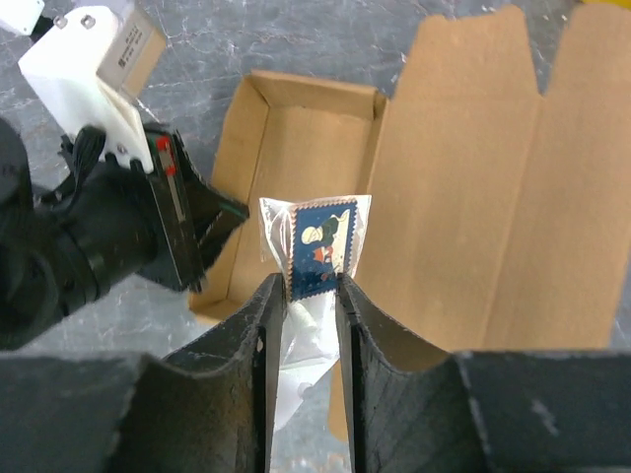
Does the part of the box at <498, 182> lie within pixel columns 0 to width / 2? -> no
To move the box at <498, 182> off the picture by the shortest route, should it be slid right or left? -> right
